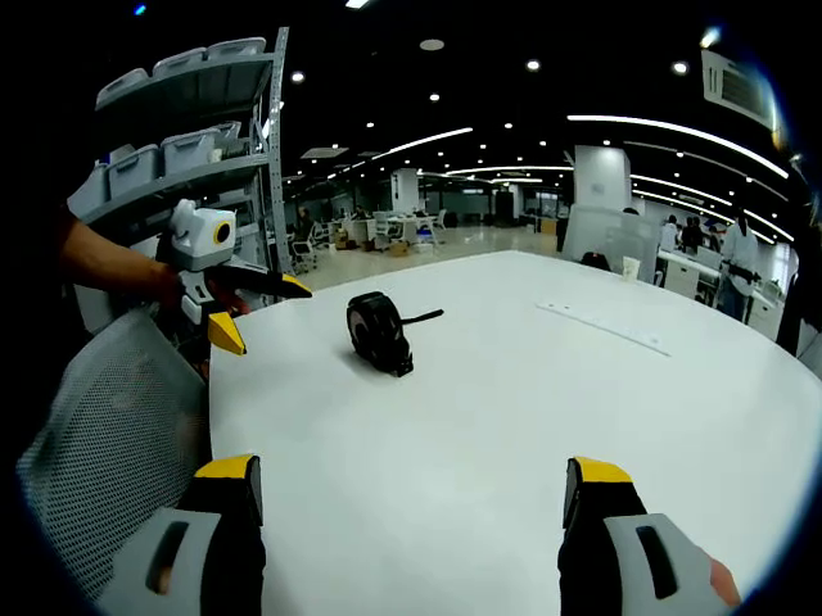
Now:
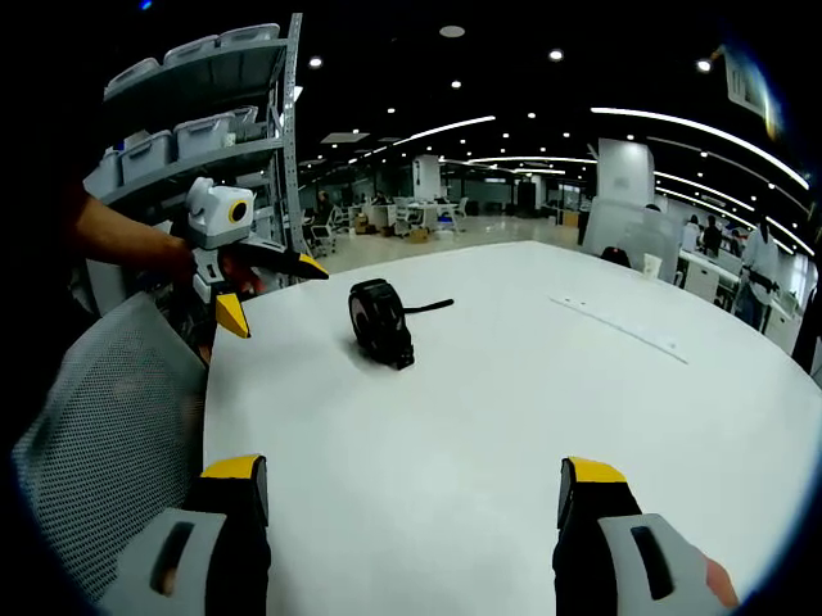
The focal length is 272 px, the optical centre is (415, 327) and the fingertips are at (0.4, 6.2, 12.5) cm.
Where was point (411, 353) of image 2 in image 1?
[410, 360]
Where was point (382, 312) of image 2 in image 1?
[381, 322]
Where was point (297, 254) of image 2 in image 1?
[280, 274]
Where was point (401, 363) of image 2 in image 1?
[401, 371]
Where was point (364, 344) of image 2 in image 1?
[363, 354]
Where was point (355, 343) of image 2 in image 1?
[353, 353]
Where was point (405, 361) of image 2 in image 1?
[404, 368]
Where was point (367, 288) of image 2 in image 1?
[366, 300]
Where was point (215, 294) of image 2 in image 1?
[206, 313]
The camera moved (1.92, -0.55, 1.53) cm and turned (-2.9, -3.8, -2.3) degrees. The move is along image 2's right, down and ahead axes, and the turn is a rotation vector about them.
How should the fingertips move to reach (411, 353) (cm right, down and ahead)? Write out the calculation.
Match in image 1: (410, 360)
Lens distortion: small
With the camera's turn undone = (410, 360) rotated by (2.9, 3.8, 2.3) degrees = (427, 346)
Parallax in x = 427 - 411 = 16 px
Pixels from centre = 427 - 415 = 12 px
Depth = (focal length * move right - pixels from centre * move ahead) / parallax = (272 * 1.92 - 12 * 1.53) / 16 = (522.24 - 18.36) / 16 = 503.88 / 16 = 31.5 cm
Right of the camera = (x - centre x) * depth / focal length = (411 - 415) * 31.5 / 272 = -0.5 cm
Down from the camera = (y - centre y) * depth / focal length = (353 - 327) * 31.5 / 272 = 3.0 cm
Offset = (right, down, depth) - fingertips = (-0.5, 3.0, 31.5) - (0.4, 6.2, 12.5) = (-0.9, -3.2, 19.0) cm
Is that point where the fingertips would close? no
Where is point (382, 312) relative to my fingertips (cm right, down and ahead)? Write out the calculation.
Match in image 1: (381, 322)
Lens distortion: small
With the camera's turn undone = (381, 322) rotated by (2.9, 3.8, 2.3) degrees = (400, 307)
Parallax in x = 400 - 382 = 18 px
Pixels from centre = 400 - 415 = -15 px
Depth = (focal length * move right - pixels from centre * move ahead) / parallax = (272 * 1.92 - (-15) * 1.53) / 18 = (522.24 - (-22.95)) / 18 = 545.19 / 18 = 30.3 cm
Right of the camera = (x - centre x) * depth / focal length = (382 - 415) * 30.3 / 272 = -3.7 cm
Down from the camera = (y - centre y) * depth / focal length = (312 - 327) * 30.3 / 272 = -1.7 cm
Offset = (right, down, depth) - fingertips = (-3.7, -1.7, 30.3) - (0.4, 6.2, 12.5) = (-4.1, -7.9, 17.8) cm
Is that point where the fingertips would close? no
